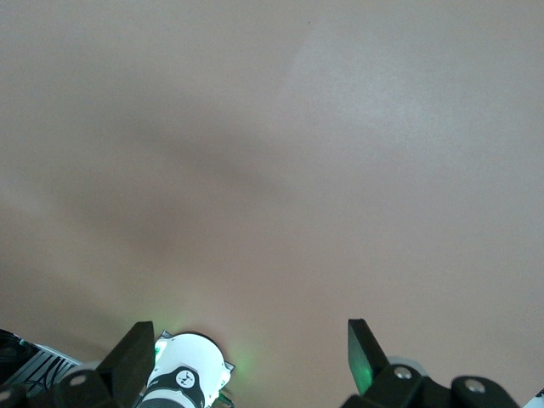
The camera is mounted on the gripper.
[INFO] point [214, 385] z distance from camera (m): 0.701
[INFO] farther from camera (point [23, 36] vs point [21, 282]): point [21, 282]
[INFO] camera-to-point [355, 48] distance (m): 0.538
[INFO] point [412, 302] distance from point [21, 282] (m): 0.878
